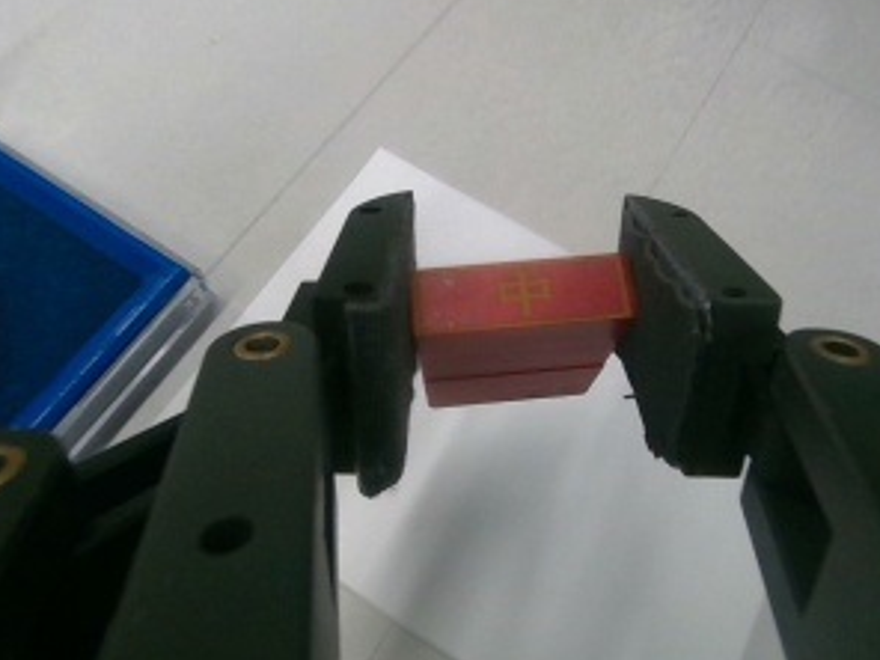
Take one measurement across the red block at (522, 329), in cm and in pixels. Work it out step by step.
Real size: about 3.2 cm
Edge pixels: (418, 339), (631, 320)
Apparent size = sqrt((631 - 418)^2 + (339 - 320)^2) = 214 px
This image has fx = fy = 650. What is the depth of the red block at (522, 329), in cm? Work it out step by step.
Distance = focal length * real size / apparent size = 650 * 3.2 / 214 = 9.7 cm
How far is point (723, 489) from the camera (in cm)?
16.6
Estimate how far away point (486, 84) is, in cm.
21.1
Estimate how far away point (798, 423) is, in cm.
6.9
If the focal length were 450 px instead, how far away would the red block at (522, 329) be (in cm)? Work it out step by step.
Distance = focal length * real size / apparent size = 450 * 3.2 / 214 = 6.7 cm
